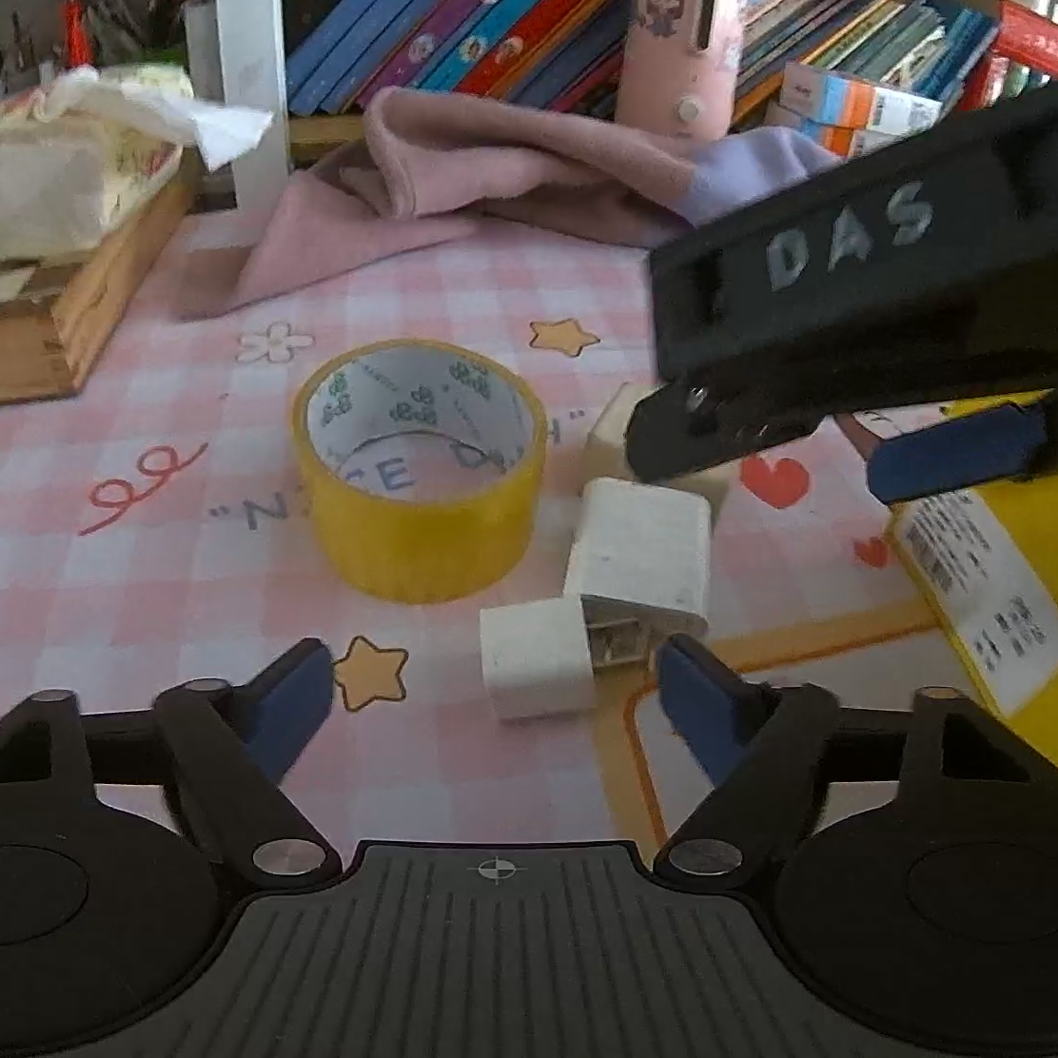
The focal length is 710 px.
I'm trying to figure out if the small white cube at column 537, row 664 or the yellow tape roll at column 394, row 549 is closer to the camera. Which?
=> small white cube
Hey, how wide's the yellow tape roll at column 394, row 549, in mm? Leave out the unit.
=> 75
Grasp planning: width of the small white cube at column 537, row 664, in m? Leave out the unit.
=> 0.028
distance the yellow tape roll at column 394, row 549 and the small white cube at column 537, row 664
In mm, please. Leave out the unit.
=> 58
